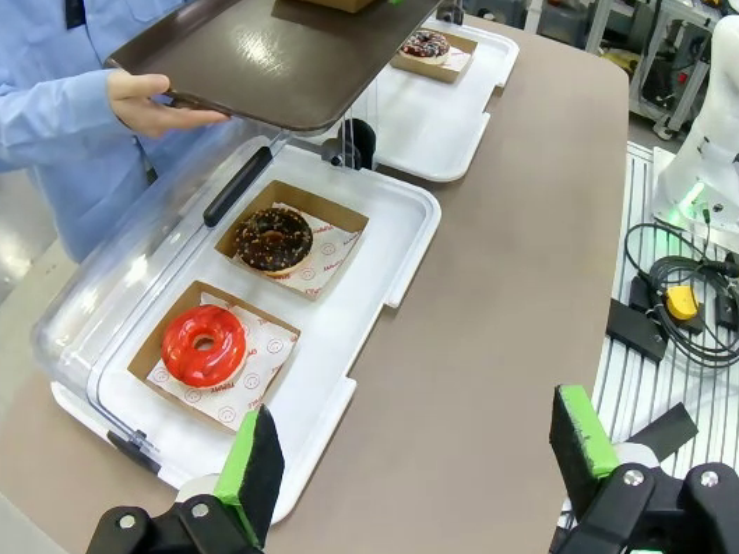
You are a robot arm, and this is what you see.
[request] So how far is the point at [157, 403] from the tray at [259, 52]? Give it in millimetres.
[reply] Just about 396 millimetres.
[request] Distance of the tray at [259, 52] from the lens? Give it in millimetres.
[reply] Depth: 511 millimetres.
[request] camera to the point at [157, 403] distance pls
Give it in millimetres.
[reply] Approximately 491 millimetres.
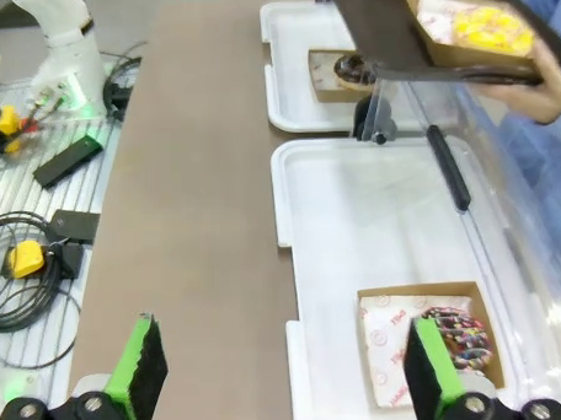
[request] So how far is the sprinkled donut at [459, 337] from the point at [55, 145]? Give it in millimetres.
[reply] Just about 857 millimetres.
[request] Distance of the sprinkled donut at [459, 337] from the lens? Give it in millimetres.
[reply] Depth: 421 millimetres.
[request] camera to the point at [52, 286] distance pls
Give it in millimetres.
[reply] Approximately 646 millimetres.
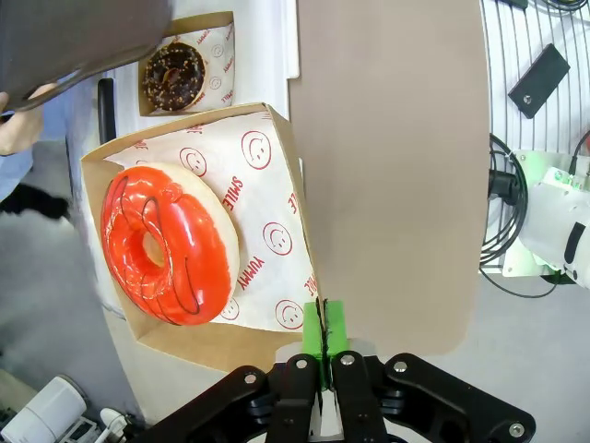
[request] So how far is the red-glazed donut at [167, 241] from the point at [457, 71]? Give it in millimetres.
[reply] Just about 392 millimetres.
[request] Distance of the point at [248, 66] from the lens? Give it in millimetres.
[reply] Depth: 394 millimetres.
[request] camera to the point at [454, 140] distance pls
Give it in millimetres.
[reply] Approximately 381 millimetres.
